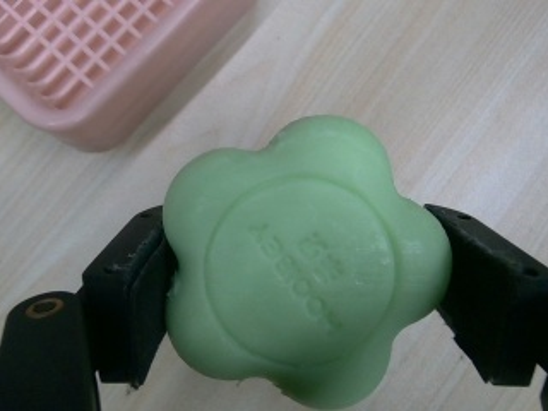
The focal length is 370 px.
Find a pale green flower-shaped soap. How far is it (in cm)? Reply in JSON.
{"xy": [314, 254], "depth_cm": 7.2}
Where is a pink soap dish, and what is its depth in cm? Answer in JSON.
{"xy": [81, 60], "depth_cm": 16.3}
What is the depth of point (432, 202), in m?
0.170
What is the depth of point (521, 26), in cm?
17.4
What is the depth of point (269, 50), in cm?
17.4
